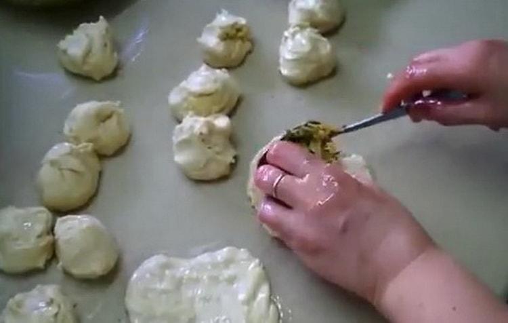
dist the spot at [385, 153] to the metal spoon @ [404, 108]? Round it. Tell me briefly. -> That's roughly 6 centimetres.
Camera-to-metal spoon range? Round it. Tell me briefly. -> The metal spoon sits about 108 centimetres away.
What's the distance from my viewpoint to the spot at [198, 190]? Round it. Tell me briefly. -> Approximately 112 centimetres.
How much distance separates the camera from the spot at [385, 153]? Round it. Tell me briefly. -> Close to 112 centimetres.
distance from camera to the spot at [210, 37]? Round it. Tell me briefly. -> I'd say 119 centimetres.
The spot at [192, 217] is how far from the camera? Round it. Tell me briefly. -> 110 centimetres from the camera.
